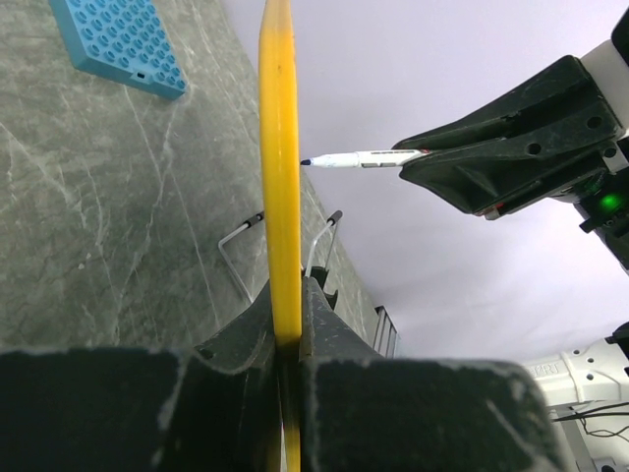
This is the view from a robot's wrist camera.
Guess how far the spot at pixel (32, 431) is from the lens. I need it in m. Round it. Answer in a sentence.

In this image, the depth of the spot at pixel (32, 431) is roughly 0.03 m.

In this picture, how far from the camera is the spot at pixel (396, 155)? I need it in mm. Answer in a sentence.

Relative to the camera, the spot at pixel (396, 155) sits at a depth of 233 mm.

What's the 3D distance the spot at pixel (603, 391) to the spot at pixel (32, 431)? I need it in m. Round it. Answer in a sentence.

A string stretched from the spot at pixel (603, 391) to the spot at pixel (32, 431) would measure 0.60 m.

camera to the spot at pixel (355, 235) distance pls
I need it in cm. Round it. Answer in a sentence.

The depth of the spot at pixel (355, 235) is 81 cm.

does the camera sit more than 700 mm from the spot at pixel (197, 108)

no

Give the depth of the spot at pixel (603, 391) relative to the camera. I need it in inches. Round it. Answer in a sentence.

The spot at pixel (603, 391) sits 18 in from the camera.

